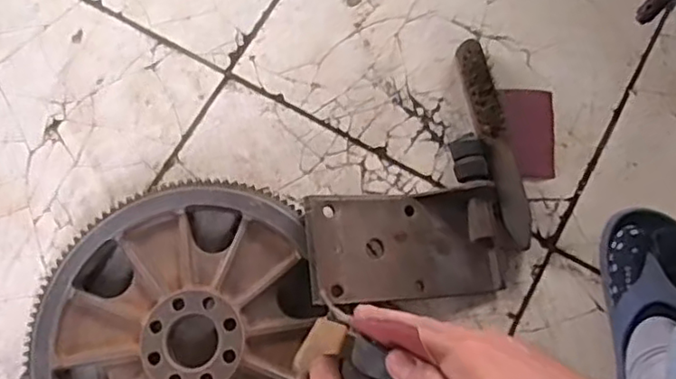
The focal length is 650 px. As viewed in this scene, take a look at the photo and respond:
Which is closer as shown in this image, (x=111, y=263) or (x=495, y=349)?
(x=495, y=349)

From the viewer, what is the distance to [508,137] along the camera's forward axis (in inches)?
27.13

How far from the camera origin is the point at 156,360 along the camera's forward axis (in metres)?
0.62

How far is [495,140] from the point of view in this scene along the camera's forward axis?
68.9 cm

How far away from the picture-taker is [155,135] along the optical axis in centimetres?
72.9

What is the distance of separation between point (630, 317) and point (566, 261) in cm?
9.3

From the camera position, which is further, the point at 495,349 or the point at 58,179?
the point at 58,179

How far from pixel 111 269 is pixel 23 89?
0.801 ft

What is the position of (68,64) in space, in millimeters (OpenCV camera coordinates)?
(-313, -145, 756)

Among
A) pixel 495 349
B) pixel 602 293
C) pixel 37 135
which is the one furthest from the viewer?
pixel 37 135

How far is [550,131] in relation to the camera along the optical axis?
71.7cm

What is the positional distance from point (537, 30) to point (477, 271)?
0.29 metres

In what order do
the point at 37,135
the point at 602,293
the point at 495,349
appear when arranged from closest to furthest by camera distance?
the point at 495,349
the point at 602,293
the point at 37,135

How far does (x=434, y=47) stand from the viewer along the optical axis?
74.5 cm

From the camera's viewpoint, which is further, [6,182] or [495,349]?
[6,182]

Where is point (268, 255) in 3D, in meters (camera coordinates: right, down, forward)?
(-0.069, 0.067, 0.655)

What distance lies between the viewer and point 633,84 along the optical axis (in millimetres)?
729

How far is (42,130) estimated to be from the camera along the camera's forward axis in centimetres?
73.9

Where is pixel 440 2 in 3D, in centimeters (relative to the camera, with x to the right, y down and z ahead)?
(12.0, -21.9, 76.2)

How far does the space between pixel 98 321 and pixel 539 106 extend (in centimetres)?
51.6

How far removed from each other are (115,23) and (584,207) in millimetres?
570

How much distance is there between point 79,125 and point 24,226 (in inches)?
4.97

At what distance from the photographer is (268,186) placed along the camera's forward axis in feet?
2.33
